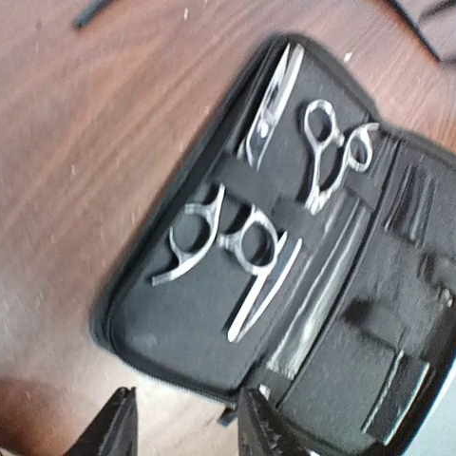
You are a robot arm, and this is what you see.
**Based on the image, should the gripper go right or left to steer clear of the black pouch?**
left

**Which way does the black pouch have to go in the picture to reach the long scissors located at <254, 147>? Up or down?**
up

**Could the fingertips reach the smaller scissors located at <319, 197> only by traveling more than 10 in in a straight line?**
no

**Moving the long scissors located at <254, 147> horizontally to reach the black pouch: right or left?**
right

